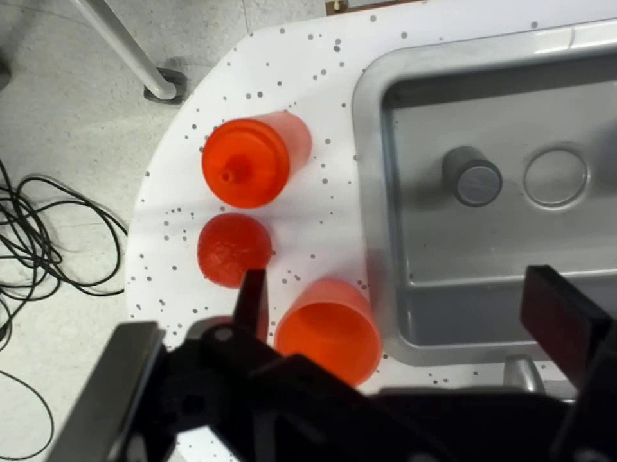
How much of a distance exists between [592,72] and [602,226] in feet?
0.336

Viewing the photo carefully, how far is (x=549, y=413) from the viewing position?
8.8 centimetres

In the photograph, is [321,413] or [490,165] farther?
[490,165]

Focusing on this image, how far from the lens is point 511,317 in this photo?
0.302 m

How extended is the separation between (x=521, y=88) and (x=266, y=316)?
248 mm

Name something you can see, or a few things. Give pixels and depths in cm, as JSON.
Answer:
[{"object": "red squeeze bottle", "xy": [256, 160], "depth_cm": 18.8}, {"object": "sink", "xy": [369, 192], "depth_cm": 26.5}, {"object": "white counter", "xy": [337, 84], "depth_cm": 25.1}, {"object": "red ball", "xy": [234, 248], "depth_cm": 26.2}]

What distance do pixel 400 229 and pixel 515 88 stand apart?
119 mm

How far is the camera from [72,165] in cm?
92.0

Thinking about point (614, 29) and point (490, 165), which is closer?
point (614, 29)

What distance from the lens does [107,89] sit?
86.2 cm

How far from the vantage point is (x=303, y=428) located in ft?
0.266

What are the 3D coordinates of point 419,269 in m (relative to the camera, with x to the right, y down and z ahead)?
(0.082, 0.028, 0.348)

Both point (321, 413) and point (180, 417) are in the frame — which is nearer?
point (321, 413)

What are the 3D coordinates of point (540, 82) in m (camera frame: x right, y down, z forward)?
(0.148, -0.095, 0.298)

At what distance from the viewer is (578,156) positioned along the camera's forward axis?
308 mm

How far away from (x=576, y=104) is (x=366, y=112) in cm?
14.9

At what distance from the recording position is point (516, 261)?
0.336 m

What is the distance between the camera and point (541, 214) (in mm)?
323
